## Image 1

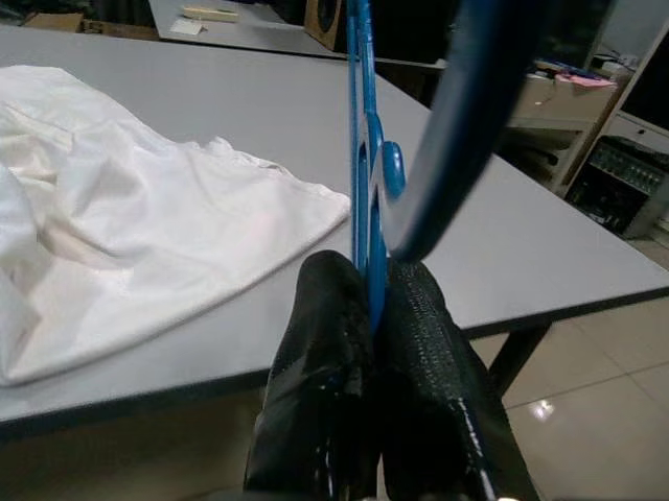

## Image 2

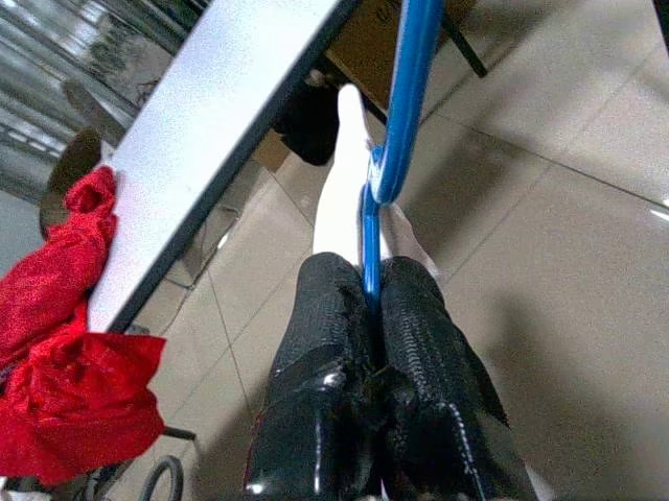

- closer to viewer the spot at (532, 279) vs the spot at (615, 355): The spot at (615, 355)
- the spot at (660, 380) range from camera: 67 cm
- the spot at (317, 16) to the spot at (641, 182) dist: 73 cm
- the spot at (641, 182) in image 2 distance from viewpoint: 80 cm
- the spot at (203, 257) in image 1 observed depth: 27 cm
